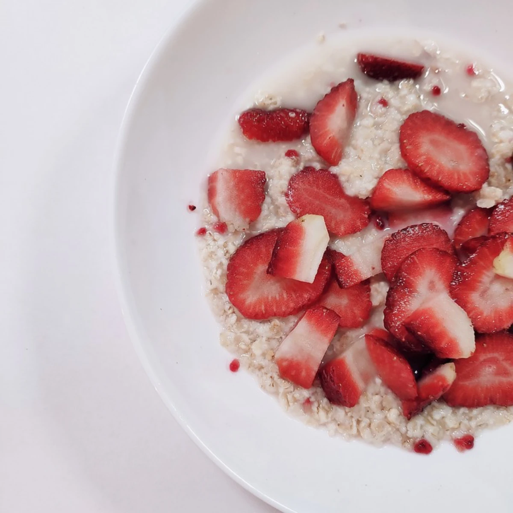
Length of the straight line joining pixel 508,180 and the red fruit topping at pixel 266,285, in millimetres?
Approx. 91 mm.
Report the point-to-point distance between the sliced strawberry at pixel 416,290 and pixel 462,358. (Unit: millimetres)
Approx. 27 mm.
how far away is the sliced strawberry at pixel 416,290 from the camera in this shot
(Unit: millimetres)
Approx. 246 mm.
What distance is the red fruit topping at pixel 266,285 from the camera at, in millimetres?
Approx. 256 mm.
I'd like the distance from the camera to pixel 508,180. (Unit: millimetres)
Approx. 259 mm.
does pixel 416,64 sit further than 600 mm away from the lens
No.
